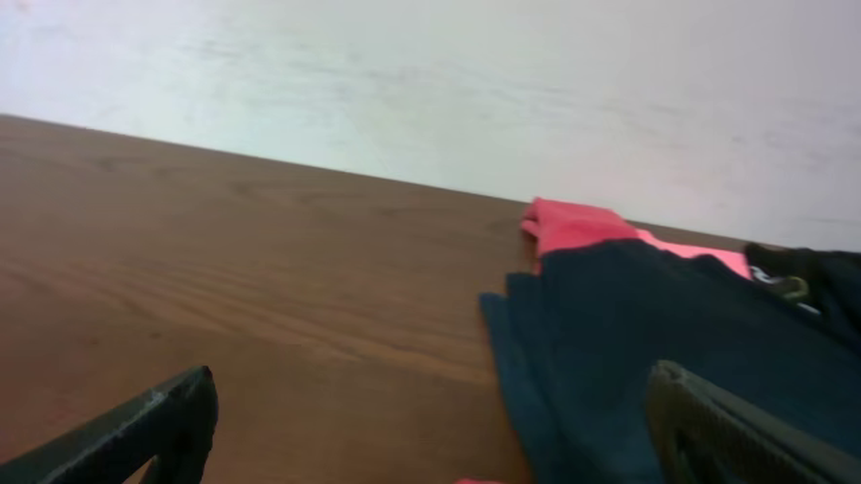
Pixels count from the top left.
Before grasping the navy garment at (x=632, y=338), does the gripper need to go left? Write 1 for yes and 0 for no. 0
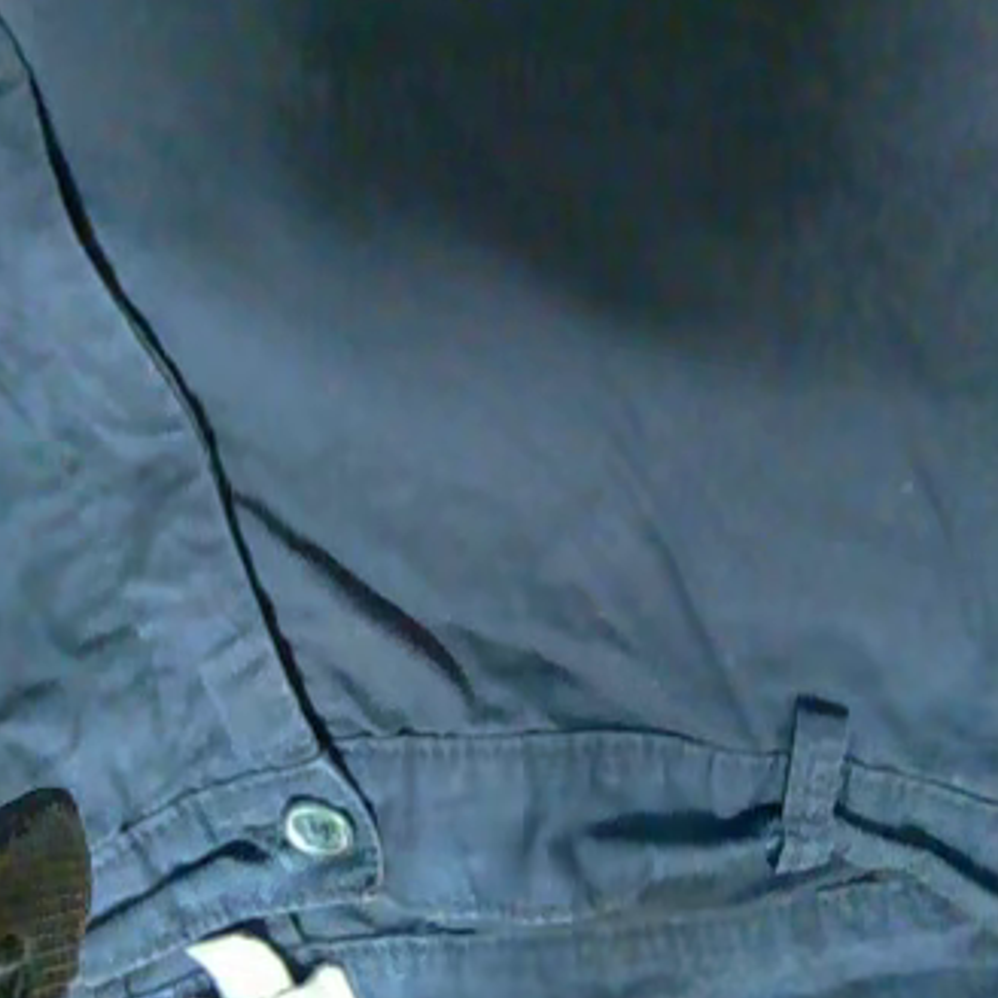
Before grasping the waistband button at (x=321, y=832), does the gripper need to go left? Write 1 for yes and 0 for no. 1
